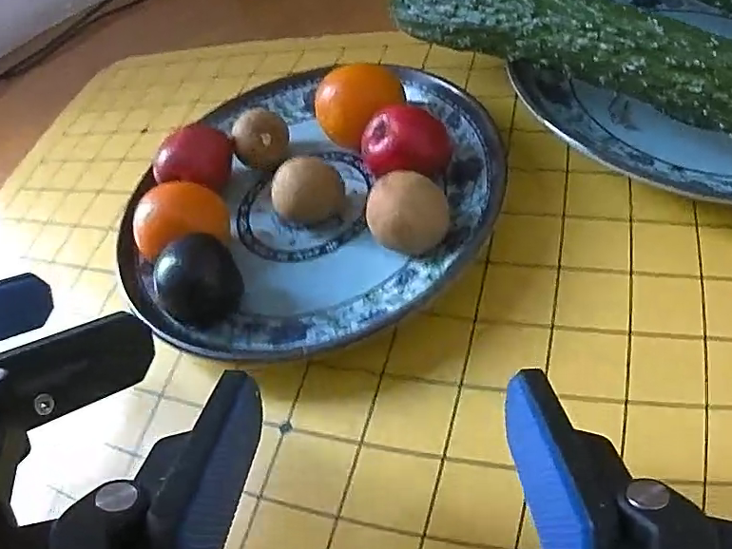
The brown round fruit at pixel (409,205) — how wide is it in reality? 2.7 cm.
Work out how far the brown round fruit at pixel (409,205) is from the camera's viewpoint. 17.8 cm.
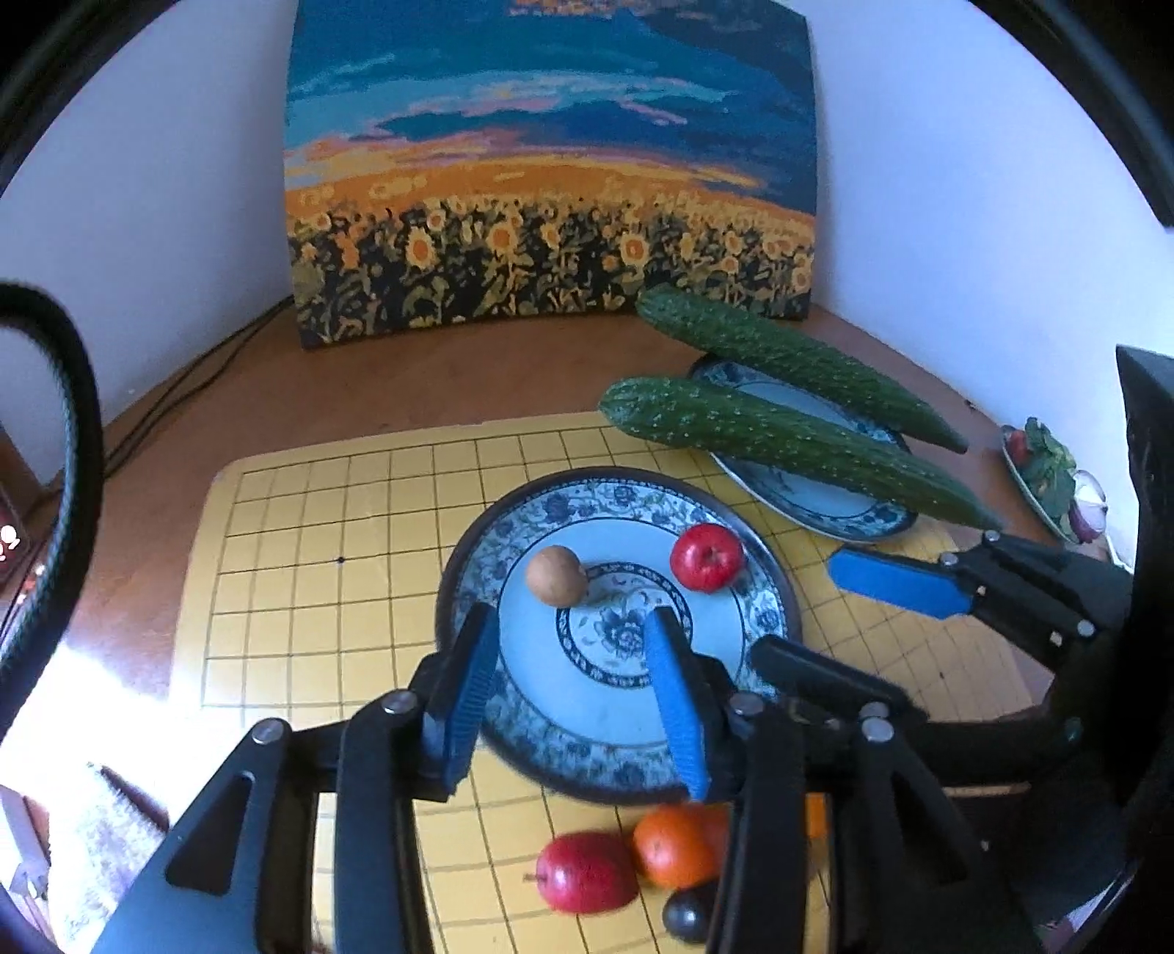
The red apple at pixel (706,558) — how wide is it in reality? 2.9 cm.
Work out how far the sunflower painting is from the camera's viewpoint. 25.8 cm.
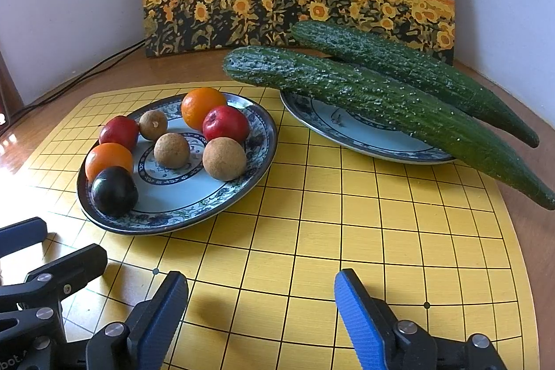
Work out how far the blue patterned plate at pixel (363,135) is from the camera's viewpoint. 18.7 cm.
